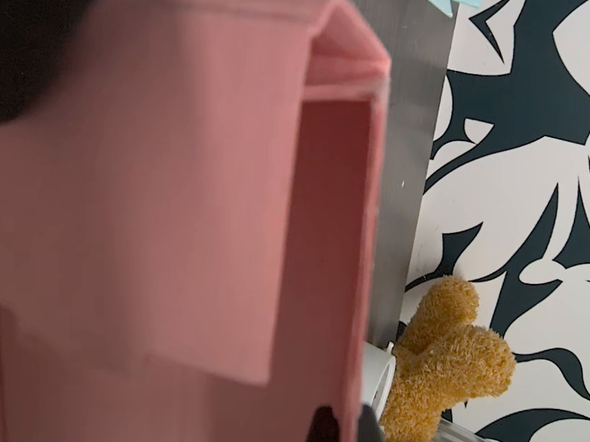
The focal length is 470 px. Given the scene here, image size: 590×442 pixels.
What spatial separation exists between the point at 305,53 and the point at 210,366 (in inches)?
1.50

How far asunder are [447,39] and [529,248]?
0.313 meters

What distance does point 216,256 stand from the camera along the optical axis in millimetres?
59

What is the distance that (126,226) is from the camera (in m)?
0.061

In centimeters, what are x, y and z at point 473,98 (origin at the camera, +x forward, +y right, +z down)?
(59.6, 24.0, -15.4)

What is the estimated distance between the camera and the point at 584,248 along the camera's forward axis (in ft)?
1.989

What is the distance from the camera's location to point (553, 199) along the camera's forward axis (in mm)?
600

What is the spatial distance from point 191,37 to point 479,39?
0.604 meters

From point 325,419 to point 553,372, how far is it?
0.740m

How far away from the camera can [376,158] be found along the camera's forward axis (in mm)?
72

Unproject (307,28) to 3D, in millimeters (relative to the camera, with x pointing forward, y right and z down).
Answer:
(50, 1, -20)

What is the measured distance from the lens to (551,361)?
2.275 ft

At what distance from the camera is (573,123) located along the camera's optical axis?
1.814 feet

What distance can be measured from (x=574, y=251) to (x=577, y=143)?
0.471ft

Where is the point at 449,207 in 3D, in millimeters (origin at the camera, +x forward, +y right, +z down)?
(671, 228, -20)

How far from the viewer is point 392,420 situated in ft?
1.888

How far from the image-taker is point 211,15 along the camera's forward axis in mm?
52
